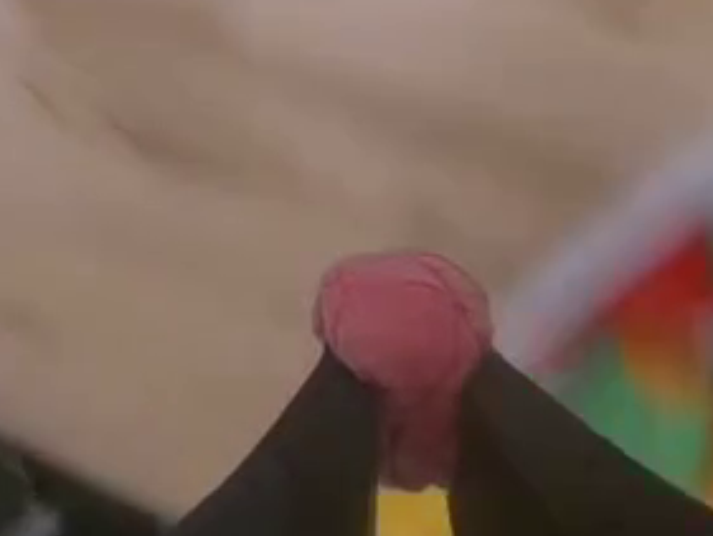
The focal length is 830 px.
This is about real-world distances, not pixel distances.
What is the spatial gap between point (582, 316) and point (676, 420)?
0.149 feet

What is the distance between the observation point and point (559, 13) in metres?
0.243

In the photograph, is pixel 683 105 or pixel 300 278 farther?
pixel 300 278

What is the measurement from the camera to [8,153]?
320mm

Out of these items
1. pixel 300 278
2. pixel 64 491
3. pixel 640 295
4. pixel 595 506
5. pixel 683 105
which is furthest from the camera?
pixel 64 491

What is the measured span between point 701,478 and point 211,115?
206mm

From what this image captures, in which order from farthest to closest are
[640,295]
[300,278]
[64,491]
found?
[64,491], [300,278], [640,295]

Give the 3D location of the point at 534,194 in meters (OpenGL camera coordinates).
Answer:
(0.057, 0.024, -0.264)

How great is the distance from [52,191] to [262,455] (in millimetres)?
276

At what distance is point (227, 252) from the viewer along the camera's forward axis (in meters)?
0.305

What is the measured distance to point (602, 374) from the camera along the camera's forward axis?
276 millimetres

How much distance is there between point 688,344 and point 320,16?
158 mm

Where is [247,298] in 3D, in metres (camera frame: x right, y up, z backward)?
(-0.041, -0.011, -0.309)

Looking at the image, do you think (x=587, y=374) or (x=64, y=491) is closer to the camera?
(x=587, y=374)

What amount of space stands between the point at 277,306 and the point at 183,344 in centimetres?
4.6

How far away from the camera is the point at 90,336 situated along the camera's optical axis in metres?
0.338

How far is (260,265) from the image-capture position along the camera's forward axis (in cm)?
30.3

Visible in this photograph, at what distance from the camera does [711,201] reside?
0.248m

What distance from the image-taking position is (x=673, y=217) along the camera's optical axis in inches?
9.97

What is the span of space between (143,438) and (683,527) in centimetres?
31.2

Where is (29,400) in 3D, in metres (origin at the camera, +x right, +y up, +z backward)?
(-0.144, -0.058, -0.360)

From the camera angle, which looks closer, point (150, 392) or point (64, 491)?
point (150, 392)

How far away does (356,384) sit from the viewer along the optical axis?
90 millimetres
